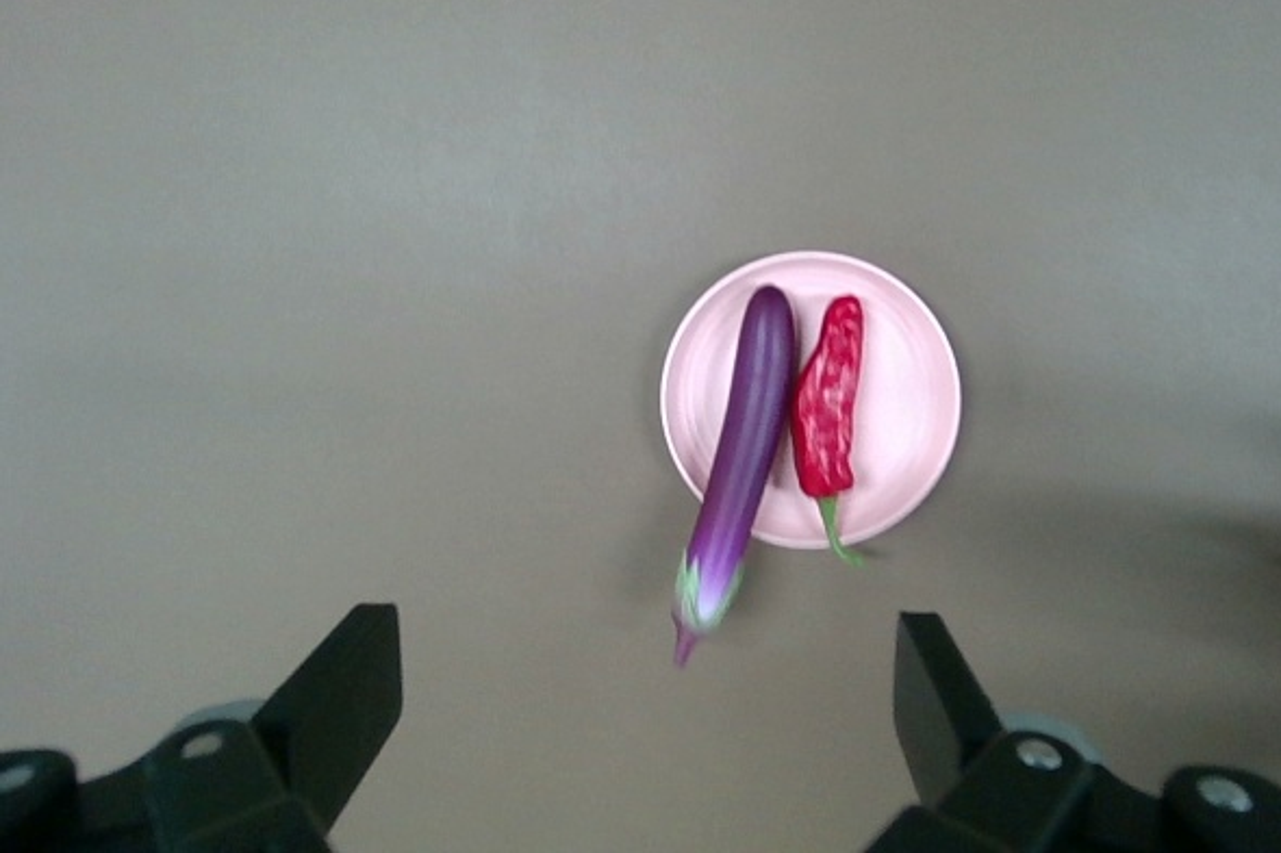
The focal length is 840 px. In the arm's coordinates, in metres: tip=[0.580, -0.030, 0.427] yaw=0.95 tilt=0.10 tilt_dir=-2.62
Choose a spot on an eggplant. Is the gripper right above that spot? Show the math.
Eggplant: at (765, 363)
Where the gripper would land: (739, 410)
Gap right in the image ≈ 0.017 m
Gap up in the image ≈ 0.031 m
Image right, in the arm's axes = (cos(yaw), sin(yaw)) = (cos(0.95), sin(0.95)) = (0.582, 0.813)
Image up, in the arm's axes = (-sin(yaw), cos(yaw)) = (-0.813, 0.582)
Move = gap right · image right + gap up · image up = 0.017 · (0.582, 0.813) + 0.031 · (-0.813, 0.582) = (-0.015, 0.032) m
Goal = tip + move = (0.580, -0.030) + (-0.015, 0.032) = (0.565, 0.002) m
Length of the move = √((-0.015)² + 0.032²) = 0.035 m
Lined up (within 0.02 m)? 0.035 ≥ 0.02, so no
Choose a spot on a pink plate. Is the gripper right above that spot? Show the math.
Pink plate: at (908, 385)
Where the gripper would land: (739, 410)
Gap right in the image ≈ 0.113 m
Gap up in the image ≈ 0.011 m
Image right, in the arm's axes = (cos(yaw), sin(yaw)) = (cos(0.95), sin(0.95)) = (0.582, 0.813)
Image up, in the arm's axes = (-sin(yaw), cos(yaw)) = (-0.813, 0.582)
Move = gap right · image right + gap up · image up = 0.113 · (0.582, 0.813) + 0.011 · (-0.813, 0.582) = (0.057, 0.098) m
Goal = tip + move = (0.580, -0.030) + (0.057, 0.098) = (0.637, 0.068) m
Length of the move = √(0.057² + 0.098²) = 0.113 m
Lined up (within 0.02 m)? 0.113 ≥ 0.02, so no
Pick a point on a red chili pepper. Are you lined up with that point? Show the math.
Red chili pepper: at (828, 387)
Where the gripper would land: (739, 410)
Gap right in the image ≈ 0.057 m
Gap up in the image ≈ 0.014 m
Image right, in the arm's axes = (cos(yaw), sin(yaw)) = (cos(0.95), sin(0.95)) = (0.582, 0.813)
Image up, in the arm's axes = (-sin(yaw), cos(yaw)) = (-0.813, 0.582)
Move = gap right · image right + gap up · image up = 0.057 · (0.582, 0.813) + 0.014 · (-0.813, 0.582) = (0.022, 0.054) m
Goal = tip + move = (0.580, -0.030) + (0.022, 0.054) = (0.602, 0.024) m
Length of the move = √(0.022² + 0.054²) = 0.058 m
Lined up (within 0.02 m)? 0.058 ≥ 0.02, so no
